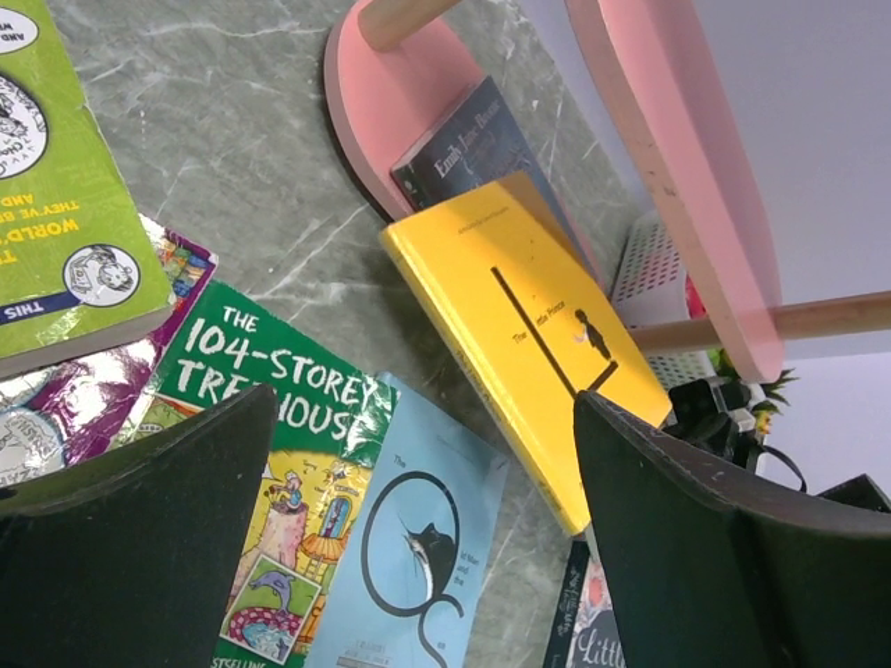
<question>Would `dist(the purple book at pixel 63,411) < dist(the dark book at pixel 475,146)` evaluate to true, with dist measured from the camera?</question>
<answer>yes</answer>
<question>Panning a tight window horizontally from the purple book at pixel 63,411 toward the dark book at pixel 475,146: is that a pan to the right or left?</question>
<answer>right</answer>
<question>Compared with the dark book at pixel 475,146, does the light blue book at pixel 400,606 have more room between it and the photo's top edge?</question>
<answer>yes</answer>
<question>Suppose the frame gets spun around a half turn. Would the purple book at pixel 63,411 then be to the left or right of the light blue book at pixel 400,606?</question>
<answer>right</answer>
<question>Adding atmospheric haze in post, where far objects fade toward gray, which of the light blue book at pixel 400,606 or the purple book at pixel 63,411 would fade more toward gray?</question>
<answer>the light blue book</answer>
